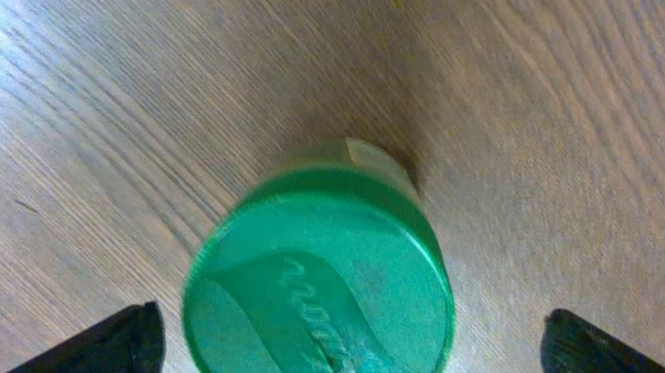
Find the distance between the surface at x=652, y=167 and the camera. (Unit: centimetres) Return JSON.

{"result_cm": 16.4}

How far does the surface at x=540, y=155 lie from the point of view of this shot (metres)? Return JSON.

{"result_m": 0.166}

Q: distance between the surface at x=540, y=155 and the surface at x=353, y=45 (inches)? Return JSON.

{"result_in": 3.4}

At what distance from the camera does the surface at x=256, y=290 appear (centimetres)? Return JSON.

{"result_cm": 9.7}

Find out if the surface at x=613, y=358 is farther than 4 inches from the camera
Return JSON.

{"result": false}

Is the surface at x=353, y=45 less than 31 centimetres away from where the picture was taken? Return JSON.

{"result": true}

